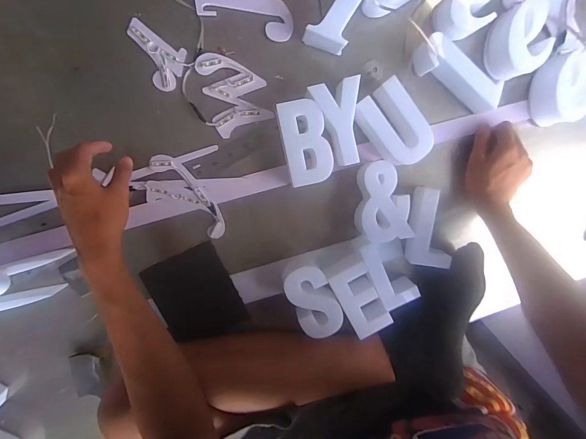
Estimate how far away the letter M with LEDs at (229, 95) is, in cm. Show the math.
Endpoints: (207, 52), (229, 138)
Actual span ~ 12.0 cm
Apparent span = sqrt((229 - 207)**2 + (138 - 52)**2) = 89 px
Focal length ~ 340 px
Depth = focal length * actual span / apparent span = 340 * 12.0 / 89 = 45.8 cm
